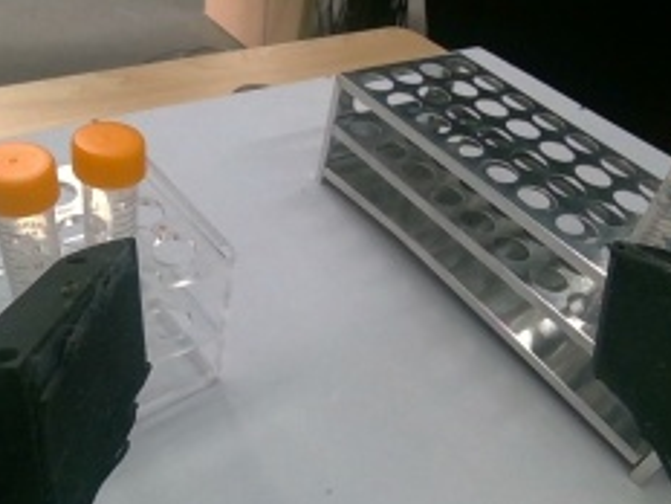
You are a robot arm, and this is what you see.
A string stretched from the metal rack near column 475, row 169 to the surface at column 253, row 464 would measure 17 centimetres.
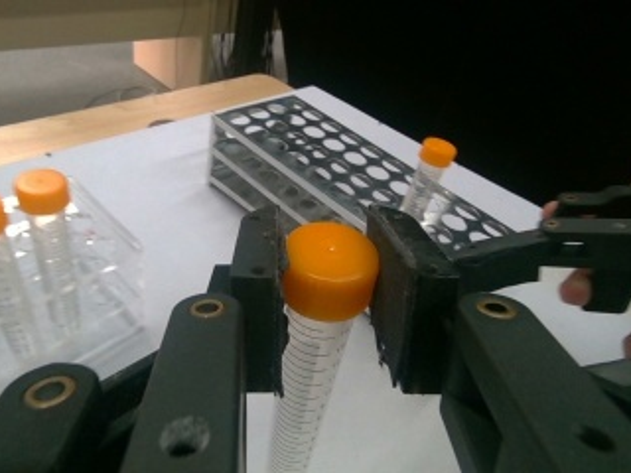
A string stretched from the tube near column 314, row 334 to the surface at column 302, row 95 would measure 56 centimetres.
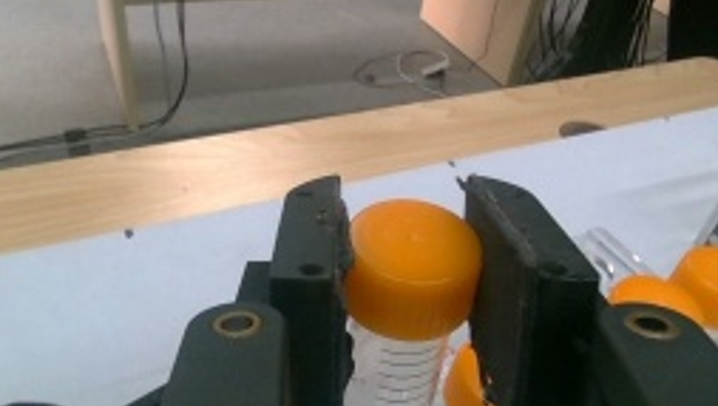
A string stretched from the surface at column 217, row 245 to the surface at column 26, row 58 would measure 183 centimetres.
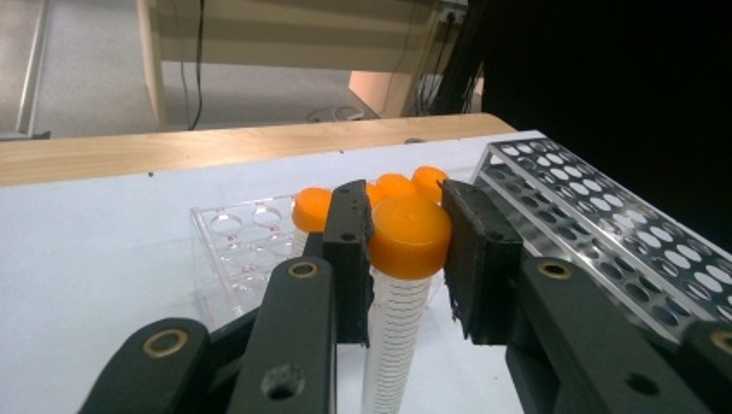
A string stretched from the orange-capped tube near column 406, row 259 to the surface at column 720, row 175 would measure 116 centimetres.
